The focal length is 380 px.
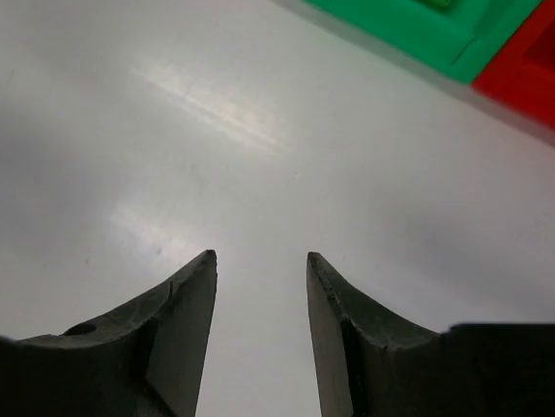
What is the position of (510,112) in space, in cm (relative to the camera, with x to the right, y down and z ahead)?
(15.7, -6.4, 25.6)

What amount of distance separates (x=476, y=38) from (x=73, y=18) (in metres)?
0.29

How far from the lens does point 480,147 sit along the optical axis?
260mm

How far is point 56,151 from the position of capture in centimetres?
30.1

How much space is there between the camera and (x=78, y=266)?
1.002ft

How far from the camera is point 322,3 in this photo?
235 mm

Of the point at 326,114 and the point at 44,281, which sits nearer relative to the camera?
the point at 326,114

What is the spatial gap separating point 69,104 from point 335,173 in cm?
21.5

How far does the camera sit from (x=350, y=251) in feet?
0.91

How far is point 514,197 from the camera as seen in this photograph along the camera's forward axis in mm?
259

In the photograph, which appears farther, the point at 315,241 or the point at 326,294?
the point at 315,241

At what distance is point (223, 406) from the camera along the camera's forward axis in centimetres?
29.7

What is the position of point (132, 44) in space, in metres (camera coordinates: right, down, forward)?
(-0.110, -0.124, 0.287)

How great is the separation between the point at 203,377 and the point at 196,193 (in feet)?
0.48

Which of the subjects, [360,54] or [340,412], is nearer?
[340,412]

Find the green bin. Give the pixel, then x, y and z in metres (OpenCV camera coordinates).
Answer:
(382, 16), at (0.062, -0.113, 0.225)

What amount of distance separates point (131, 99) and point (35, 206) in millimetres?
120

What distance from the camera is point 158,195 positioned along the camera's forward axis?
11.51 inches
